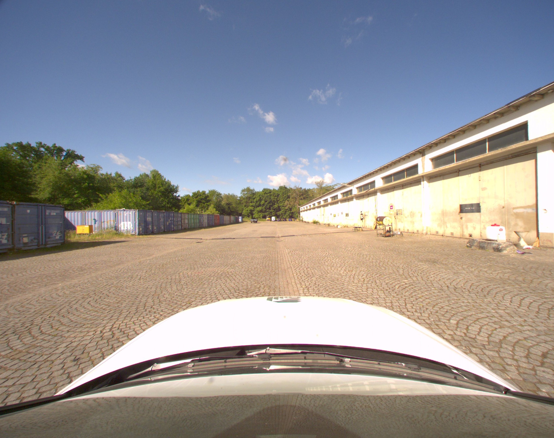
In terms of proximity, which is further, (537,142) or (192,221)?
(192,221)

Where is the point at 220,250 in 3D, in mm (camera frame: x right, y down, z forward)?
(-2987, 1618, 10261)

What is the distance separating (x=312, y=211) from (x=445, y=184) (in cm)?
4336

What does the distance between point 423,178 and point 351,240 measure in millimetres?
6642

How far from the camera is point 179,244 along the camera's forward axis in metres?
14.1

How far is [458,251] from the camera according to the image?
291 inches

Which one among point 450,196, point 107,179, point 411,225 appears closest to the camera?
point 450,196

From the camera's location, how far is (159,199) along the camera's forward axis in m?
53.7

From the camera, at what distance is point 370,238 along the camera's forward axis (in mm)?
12824

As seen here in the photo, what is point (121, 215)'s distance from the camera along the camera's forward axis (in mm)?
20200

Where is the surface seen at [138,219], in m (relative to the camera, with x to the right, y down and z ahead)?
(-14.00, 0.21, 20.39)

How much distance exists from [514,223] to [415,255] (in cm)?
543

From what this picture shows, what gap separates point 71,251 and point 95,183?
36373 mm

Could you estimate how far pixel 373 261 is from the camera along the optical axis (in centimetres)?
674

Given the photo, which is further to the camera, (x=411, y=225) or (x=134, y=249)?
(x=411, y=225)

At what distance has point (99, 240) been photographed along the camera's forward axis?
57.0 ft

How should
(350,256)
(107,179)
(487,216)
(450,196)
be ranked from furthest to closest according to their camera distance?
(107,179), (450,196), (487,216), (350,256)

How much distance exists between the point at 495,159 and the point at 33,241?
77.5 feet

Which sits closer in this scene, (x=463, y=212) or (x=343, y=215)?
(x=463, y=212)

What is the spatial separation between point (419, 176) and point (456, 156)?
8.76 ft

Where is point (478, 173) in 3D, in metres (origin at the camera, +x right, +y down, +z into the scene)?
(9.61, -2.13, 10.08)

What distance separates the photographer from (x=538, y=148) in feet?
25.1

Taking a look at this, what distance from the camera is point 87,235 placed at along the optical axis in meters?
18.6
